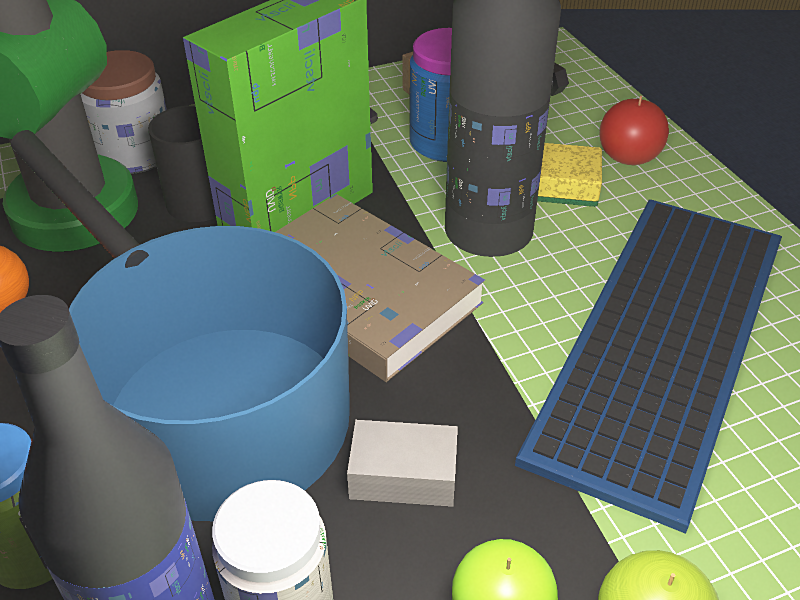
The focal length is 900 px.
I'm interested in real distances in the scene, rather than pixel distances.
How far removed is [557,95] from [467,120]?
1.126 ft

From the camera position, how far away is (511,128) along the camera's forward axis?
2.506 feet

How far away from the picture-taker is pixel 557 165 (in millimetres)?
917

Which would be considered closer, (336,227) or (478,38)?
(478,38)

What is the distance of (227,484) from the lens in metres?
0.620

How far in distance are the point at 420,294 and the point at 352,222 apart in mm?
119

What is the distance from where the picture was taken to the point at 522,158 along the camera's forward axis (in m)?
0.790

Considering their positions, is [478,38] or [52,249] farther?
[52,249]

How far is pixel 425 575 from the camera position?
61.8cm

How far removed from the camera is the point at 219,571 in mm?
526

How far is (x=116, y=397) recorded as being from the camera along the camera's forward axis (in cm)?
72.9

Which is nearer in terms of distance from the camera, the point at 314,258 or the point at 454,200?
the point at 314,258

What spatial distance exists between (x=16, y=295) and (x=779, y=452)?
643mm

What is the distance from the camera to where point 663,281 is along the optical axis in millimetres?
813

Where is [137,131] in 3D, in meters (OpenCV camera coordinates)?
(-0.270, -0.173, 0.925)

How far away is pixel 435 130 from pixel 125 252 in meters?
0.383

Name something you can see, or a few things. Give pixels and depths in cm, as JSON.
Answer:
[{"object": "bottle", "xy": [95, 474], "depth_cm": 41.4}, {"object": "pot", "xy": [213, 344], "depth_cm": 77.3}]

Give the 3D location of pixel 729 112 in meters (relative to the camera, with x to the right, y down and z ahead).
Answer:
(1.011, -0.576, 2.762)
